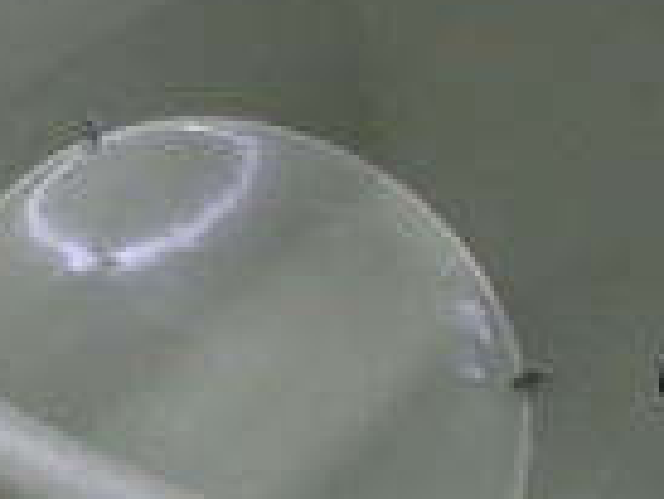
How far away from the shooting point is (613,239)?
0.719ft

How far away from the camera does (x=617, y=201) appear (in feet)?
0.720

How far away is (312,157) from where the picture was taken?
0.238 m

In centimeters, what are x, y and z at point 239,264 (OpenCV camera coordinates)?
(-2.0, 0.3, 22.5)

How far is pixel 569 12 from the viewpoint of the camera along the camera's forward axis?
0.220 m

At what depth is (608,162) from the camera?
8.71 inches

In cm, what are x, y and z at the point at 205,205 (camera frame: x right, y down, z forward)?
(-2.7, -0.9, 22.7)

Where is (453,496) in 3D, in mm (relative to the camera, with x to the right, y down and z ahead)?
(21, 46, 217)

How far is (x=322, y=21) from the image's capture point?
0.228 metres

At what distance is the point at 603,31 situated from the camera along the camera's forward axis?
0.719ft

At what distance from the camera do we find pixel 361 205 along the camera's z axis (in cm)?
23.6

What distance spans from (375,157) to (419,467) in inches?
2.58

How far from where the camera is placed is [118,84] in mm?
222
